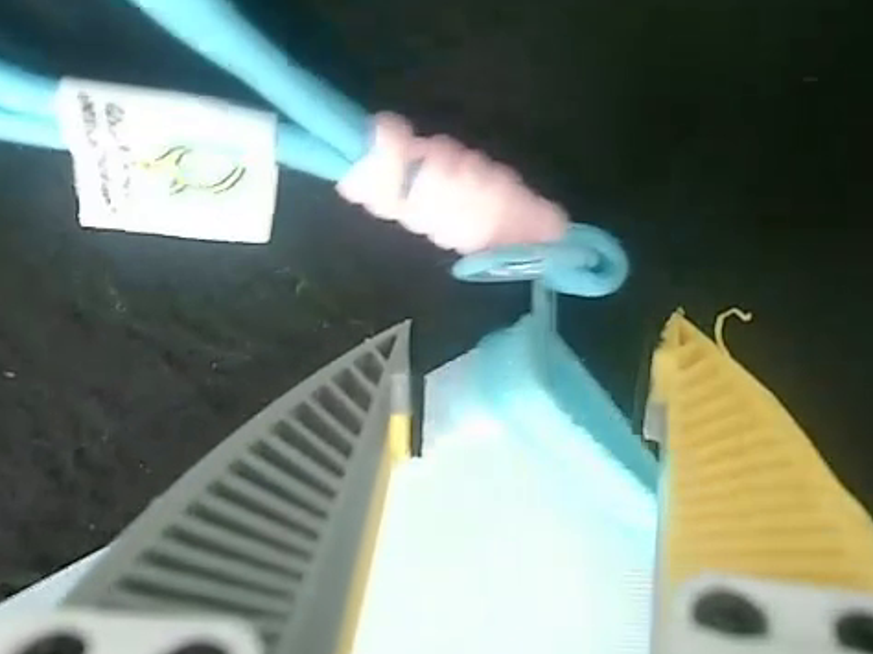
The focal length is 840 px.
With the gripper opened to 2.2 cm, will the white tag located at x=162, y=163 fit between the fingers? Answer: No
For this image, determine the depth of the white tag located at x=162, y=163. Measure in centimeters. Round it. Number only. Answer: 14
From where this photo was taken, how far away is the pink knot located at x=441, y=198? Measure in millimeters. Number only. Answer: 147
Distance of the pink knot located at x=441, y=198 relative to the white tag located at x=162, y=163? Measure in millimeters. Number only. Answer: 47
